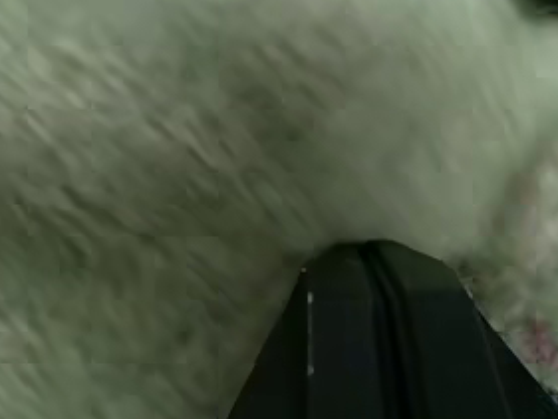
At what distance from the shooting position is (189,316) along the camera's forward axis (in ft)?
0.277

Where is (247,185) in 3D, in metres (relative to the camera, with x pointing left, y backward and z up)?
(0.004, -0.090, 0.003)

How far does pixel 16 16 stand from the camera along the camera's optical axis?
89 millimetres

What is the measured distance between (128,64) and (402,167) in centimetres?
3.4

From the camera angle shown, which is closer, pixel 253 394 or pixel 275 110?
pixel 253 394

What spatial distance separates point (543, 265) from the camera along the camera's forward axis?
0.089m

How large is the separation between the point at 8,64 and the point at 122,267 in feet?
0.086

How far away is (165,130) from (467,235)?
3.7 cm

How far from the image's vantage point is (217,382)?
0.083m

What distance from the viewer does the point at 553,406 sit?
6.9 centimetres

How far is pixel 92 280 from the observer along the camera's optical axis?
8.3 centimetres

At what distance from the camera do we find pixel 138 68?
0.297 feet

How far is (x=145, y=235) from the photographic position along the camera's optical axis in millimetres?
86

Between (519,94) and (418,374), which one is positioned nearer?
(418,374)

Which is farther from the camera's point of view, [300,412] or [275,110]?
[275,110]

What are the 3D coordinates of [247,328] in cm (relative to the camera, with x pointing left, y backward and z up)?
(0.3, -8.5, -1.3)

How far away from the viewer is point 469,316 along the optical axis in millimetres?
74

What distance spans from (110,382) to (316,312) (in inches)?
0.91

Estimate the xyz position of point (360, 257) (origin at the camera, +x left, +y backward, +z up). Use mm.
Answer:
(-8, -82, -5)

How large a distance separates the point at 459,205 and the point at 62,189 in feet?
0.149
